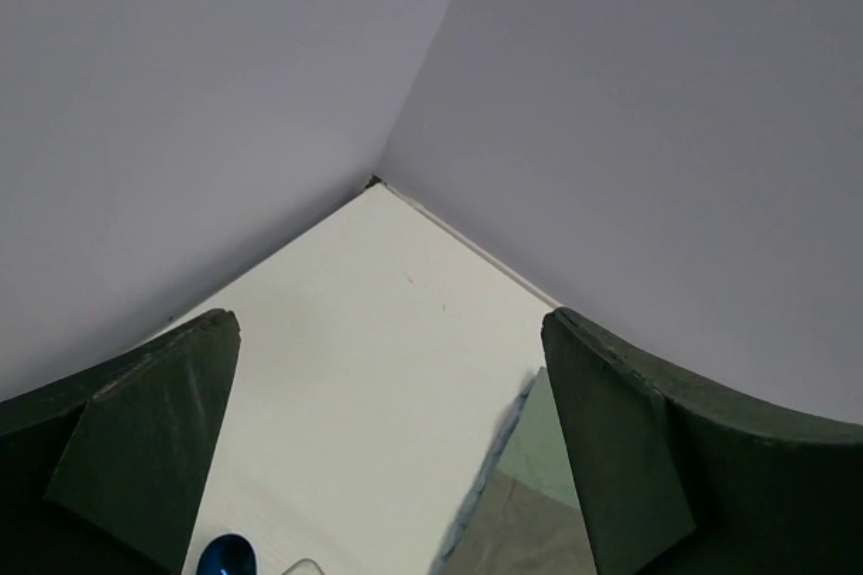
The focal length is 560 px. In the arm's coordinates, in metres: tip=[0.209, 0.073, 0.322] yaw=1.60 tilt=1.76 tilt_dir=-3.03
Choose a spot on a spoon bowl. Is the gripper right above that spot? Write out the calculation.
Spoon bowl: at (224, 562)
Where the gripper would land: below the image
Error right in the image ≈ 0.004 m
Error up in the image ≈ 0.045 m
Image right, in the arm's axes = (cos(yaw), sin(yaw)) = (cos(1.60), sin(1.60)) = (-0.029, 1.000)
Image up, in the arm's axes = (-sin(yaw), cos(yaw)) = (-1.000, -0.029)
Move = error right × image right + error up × image up = 0.004 × (-0.029, 1.000) + 0.045 × (-1.000, -0.029) = (-0.045, 0.003) m
Goal = tip + move = (0.209, 0.073) + (-0.045, 0.003) = (0.164, 0.076) m
Length of the move = √((-0.045)² + 0.003²) = 0.045 m
Lined up (within 0.02 m)? 0.045 ≥ 0.02, so no
